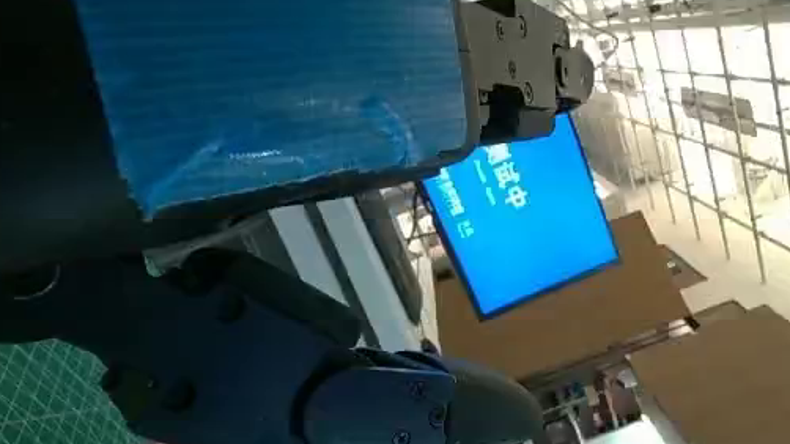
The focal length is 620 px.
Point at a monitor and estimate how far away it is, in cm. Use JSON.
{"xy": [520, 218], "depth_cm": 128.6}
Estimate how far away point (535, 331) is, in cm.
336.3
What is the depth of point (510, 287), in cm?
133.1
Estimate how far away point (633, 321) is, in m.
3.396
